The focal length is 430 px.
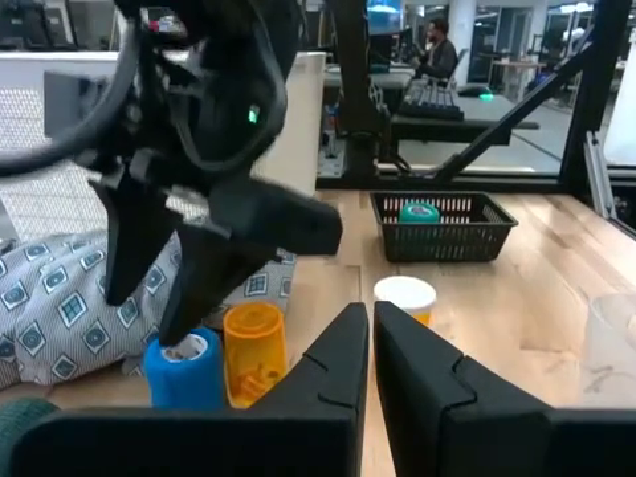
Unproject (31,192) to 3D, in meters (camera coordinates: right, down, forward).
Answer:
(-0.272, -0.043, 0.413)

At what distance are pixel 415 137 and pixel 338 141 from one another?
431 mm

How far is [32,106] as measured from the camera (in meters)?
0.371

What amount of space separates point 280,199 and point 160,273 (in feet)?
0.588

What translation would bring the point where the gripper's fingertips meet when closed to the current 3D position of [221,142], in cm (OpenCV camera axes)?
(-6.0, -6.7, 10.2)

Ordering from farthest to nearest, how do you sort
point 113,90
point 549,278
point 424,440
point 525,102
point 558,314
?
point 525,102
point 549,278
point 558,314
point 113,90
point 424,440

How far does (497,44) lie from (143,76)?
4356 millimetres

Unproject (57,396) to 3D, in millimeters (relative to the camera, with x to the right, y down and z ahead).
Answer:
(-194, 118, 323)

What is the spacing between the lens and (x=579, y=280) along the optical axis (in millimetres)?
467

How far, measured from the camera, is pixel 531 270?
19.17 inches

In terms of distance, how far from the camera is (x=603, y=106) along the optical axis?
686 mm

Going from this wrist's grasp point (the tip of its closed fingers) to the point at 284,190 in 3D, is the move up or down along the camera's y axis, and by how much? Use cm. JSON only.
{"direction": "up", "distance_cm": 4.2}

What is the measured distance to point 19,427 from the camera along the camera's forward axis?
0.242 meters

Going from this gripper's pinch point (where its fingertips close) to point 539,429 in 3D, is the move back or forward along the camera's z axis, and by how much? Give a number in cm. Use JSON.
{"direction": "back", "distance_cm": 7.1}

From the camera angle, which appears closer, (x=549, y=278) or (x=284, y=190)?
(x=284, y=190)

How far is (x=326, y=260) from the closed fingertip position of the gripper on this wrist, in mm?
411

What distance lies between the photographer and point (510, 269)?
1.609 ft

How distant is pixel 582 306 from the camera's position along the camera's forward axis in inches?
16.47

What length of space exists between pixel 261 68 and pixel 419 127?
3.082 feet

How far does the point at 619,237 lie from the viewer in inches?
22.65

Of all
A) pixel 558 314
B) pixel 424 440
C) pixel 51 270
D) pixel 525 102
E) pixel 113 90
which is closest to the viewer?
pixel 424 440

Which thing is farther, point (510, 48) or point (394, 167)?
point (510, 48)

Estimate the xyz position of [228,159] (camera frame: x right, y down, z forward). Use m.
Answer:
(-0.042, -0.037, 0.204)

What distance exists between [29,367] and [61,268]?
0.246 ft

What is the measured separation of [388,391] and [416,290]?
231 mm

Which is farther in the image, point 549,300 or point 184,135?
point 549,300

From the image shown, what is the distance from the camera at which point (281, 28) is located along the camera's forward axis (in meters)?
0.242
